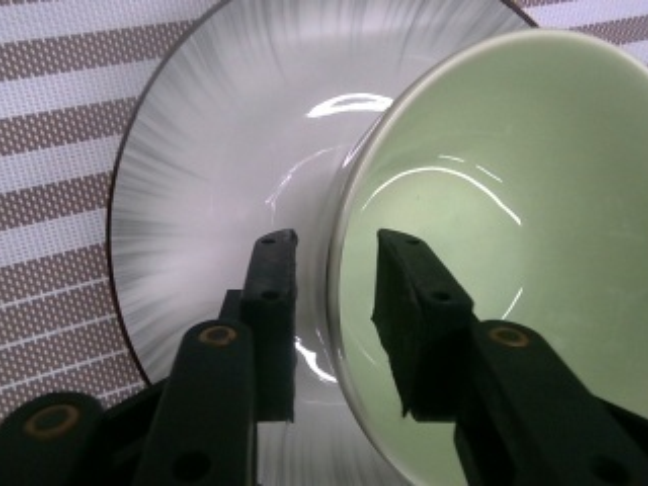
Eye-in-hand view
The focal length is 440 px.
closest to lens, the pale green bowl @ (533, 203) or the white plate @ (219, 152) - The white plate.
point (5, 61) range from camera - 13.2cm.
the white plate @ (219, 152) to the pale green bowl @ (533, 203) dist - 11.9cm.
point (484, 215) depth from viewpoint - 18.4cm.
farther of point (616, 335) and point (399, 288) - Point (616, 335).
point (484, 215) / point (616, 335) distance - 6.1cm.
